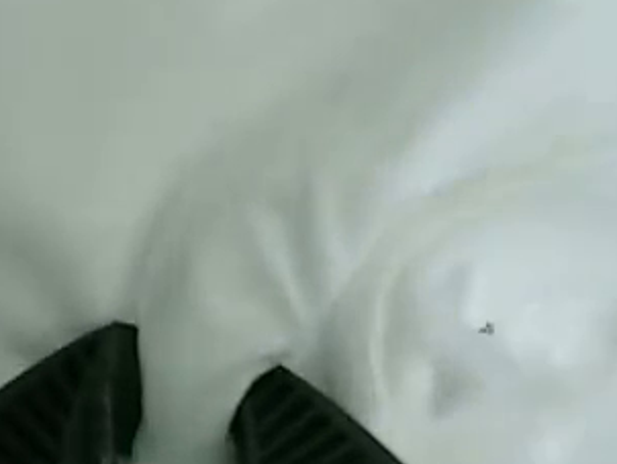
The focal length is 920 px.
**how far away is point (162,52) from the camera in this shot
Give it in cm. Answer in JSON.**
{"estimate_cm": 14.7}

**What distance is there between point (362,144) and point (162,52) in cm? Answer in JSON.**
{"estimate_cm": 3.5}

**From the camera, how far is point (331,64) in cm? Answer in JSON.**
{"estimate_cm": 14.6}

